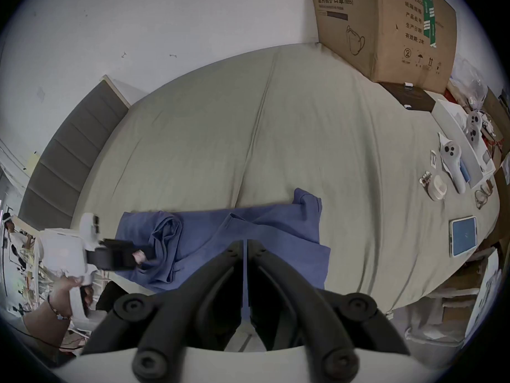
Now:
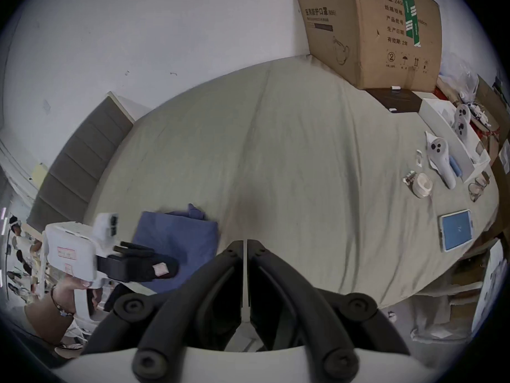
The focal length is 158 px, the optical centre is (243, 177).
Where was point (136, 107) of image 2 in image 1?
[132, 91]
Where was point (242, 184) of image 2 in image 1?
[251, 175]
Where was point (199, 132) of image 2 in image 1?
[200, 116]
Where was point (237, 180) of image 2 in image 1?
[246, 170]
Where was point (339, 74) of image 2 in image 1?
[350, 65]
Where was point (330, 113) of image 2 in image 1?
[345, 103]
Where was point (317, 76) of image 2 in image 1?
[328, 65]
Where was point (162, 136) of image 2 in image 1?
[158, 121]
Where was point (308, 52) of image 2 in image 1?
[317, 40]
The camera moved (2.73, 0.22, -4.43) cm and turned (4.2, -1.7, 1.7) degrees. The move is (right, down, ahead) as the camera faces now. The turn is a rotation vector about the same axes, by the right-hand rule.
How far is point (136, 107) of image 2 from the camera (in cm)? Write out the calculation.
Match in image 1: (132, 91)
Lens distortion: too large to triangulate
Estimated depth ≈ 106.5 cm
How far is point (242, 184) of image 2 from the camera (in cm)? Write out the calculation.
Match in image 1: (251, 175)
Lens distortion: small
Without the rotation = (251, 175) rotated by (-4.2, 1.7, -1.7) degrees = (256, 186)
Parallax in x = 256 - 242 = 14 px
Pixels from centre = 256 - 243 = 13 px
Depth = (focal length * move right - pixels from centre * move ahead) / parallax = (158 * 2.73 - 13 * (-4.43)) / 14 = (431.34 - (-57.59)) / 14 = 488.93 / 14 = 34.9 cm
